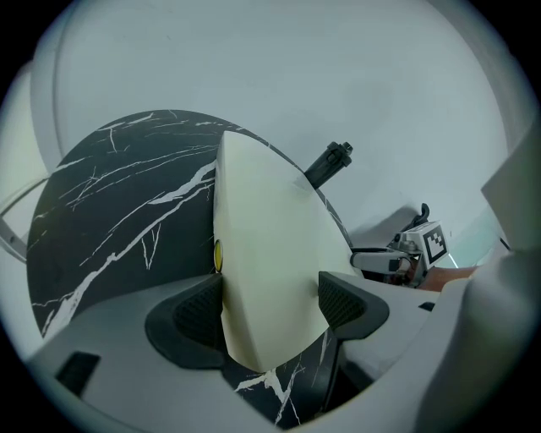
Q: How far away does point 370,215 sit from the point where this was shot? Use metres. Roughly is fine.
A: Depth: 0.76 m.
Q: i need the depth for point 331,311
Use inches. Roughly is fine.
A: It's 3 in away.
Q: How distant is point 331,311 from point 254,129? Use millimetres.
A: Close to 834 mm.
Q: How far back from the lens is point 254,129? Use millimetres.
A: Around 665 mm.
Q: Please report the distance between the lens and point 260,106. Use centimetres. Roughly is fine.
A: Around 59 cm.
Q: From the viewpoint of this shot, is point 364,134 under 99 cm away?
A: Yes.
